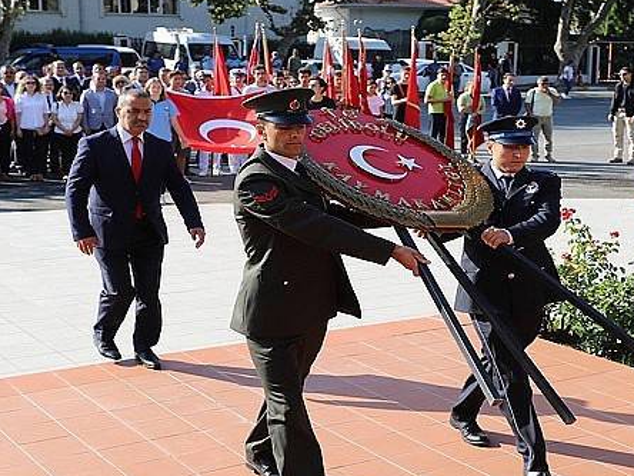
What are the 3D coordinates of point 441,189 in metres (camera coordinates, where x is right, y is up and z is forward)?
(0.59, 0.23, 4.83)

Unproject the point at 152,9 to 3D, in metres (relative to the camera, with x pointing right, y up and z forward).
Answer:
(-7.23, 10.04, 45.18)

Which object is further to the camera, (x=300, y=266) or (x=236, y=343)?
(x=236, y=343)

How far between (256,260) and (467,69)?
108 ft

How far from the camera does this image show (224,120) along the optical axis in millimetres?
9037

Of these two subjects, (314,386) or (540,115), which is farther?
(540,115)

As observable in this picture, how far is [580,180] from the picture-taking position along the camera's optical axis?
16.3 m

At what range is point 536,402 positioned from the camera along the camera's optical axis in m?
6.35

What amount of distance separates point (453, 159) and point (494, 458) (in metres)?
1.61

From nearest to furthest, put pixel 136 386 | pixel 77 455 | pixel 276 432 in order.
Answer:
pixel 276 432, pixel 77 455, pixel 136 386

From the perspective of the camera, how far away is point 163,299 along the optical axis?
8.96 metres

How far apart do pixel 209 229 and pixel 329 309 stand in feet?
25.4

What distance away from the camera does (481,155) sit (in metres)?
18.3

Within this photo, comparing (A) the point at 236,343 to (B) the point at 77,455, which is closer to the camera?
(B) the point at 77,455

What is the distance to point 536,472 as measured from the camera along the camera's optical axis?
498 centimetres

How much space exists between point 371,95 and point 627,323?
1081 centimetres

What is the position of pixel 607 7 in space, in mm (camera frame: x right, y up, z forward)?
(12200, 9660, 42178)

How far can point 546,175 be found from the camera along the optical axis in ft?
17.1

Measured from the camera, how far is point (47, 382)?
6664 millimetres

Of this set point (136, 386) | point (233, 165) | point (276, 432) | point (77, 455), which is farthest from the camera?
point (233, 165)

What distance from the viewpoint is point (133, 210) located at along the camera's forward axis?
6.79 m

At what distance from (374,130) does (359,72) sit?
9.32 metres

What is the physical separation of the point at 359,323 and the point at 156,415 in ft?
8.07
